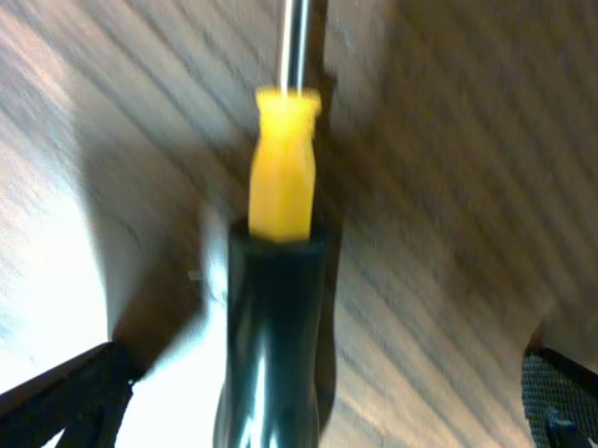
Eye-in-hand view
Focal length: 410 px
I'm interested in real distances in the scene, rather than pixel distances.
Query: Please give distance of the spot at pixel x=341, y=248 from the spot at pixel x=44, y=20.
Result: Around 6.9 centimeters
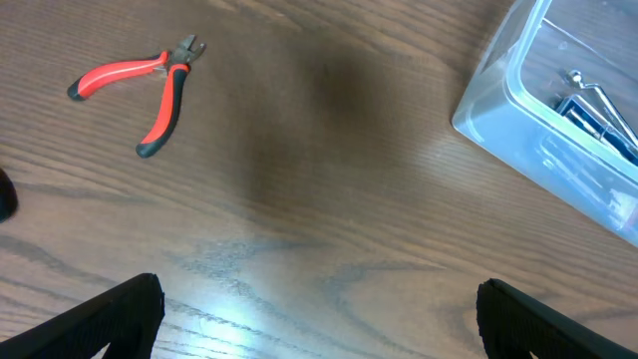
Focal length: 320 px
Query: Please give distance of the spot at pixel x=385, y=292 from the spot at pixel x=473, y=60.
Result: Around 23.6 centimeters
